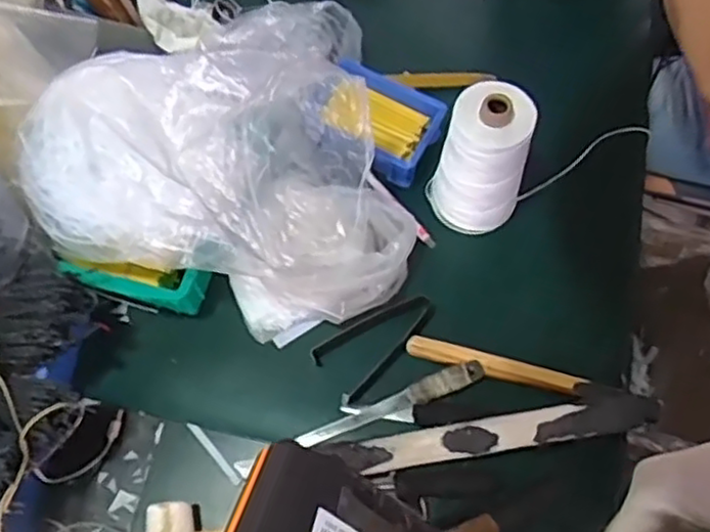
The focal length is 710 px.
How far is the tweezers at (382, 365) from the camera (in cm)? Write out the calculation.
Edge pixels: (430, 301), (340, 403)
Actual size across the view ≈ 14.1 cm
Apparent size = √((430 − 340)² + (403 − 301)²) = 136 px
Depth = focal length × actual size ÷ apparent size = 710 × 14.1 ÷ 136 = 73.6 cm
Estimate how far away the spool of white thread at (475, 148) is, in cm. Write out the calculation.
Edge pixels: (509, 83), (460, 233)
Actual size across the view ≈ 16.5 cm
Apparent size = √((509 − 460)² + (233 − 83)²) = 158 px
Depth = focal length × actual size ÷ apparent size = 710 × 16.5 ÷ 158 = 74.1 cm
